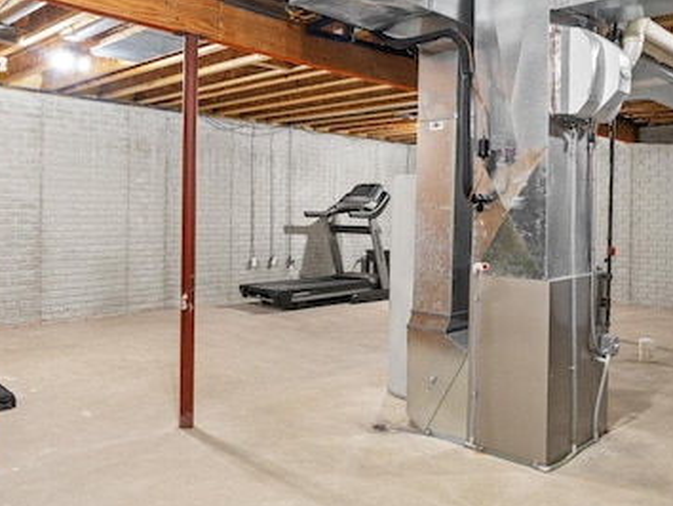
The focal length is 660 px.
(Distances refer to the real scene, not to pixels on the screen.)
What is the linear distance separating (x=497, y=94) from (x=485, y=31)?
34 centimetres

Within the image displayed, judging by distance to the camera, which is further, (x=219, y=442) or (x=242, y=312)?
(x=242, y=312)

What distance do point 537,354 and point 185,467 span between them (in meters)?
1.74

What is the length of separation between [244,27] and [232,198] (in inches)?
181

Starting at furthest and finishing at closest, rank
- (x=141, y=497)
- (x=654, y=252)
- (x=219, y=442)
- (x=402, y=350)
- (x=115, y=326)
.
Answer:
(x=654, y=252) → (x=115, y=326) → (x=402, y=350) → (x=219, y=442) → (x=141, y=497)

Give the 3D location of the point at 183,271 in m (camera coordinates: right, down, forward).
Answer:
(-0.84, 0.09, 3.71)

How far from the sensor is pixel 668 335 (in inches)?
245

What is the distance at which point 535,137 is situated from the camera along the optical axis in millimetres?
3116

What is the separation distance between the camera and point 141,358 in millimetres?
5340

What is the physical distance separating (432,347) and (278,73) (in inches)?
116

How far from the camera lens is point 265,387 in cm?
451

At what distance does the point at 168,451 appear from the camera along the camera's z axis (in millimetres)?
3389

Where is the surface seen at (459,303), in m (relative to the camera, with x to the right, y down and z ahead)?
(0.70, 0.28, 3.71)

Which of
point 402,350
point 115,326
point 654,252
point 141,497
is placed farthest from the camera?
point 654,252

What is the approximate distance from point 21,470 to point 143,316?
13.8 ft

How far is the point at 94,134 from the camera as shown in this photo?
7082mm

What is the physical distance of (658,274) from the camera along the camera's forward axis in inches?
317

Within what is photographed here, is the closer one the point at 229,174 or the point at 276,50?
the point at 276,50

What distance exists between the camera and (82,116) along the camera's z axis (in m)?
6.98

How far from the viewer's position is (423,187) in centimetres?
370

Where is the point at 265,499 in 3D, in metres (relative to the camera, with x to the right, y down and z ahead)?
(-0.29, 1.02, 2.85)

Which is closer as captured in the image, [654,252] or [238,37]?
[238,37]

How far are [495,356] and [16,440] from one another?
2485mm
